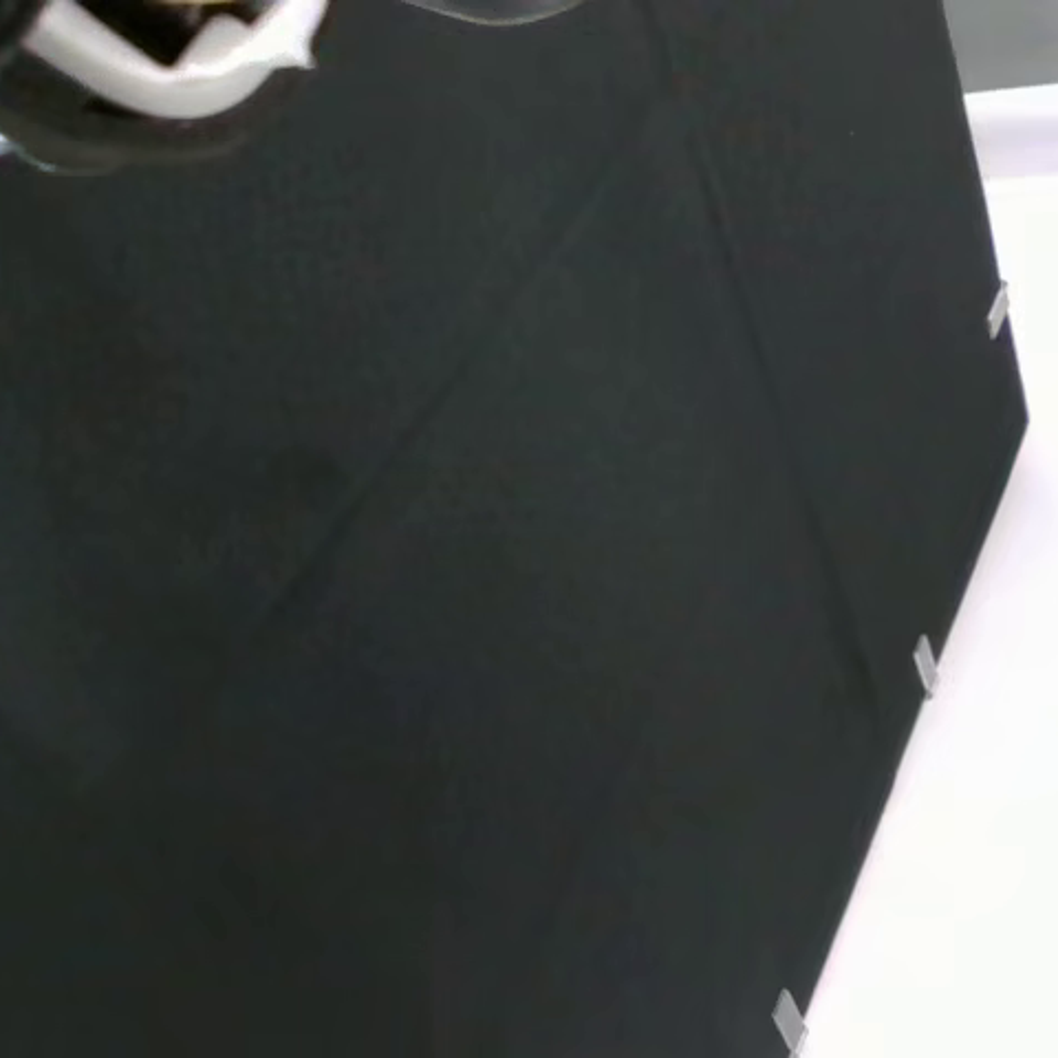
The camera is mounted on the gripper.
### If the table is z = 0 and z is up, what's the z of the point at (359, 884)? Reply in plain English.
Its height is 0.0 cm.

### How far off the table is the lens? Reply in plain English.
It's 30.2 cm up.

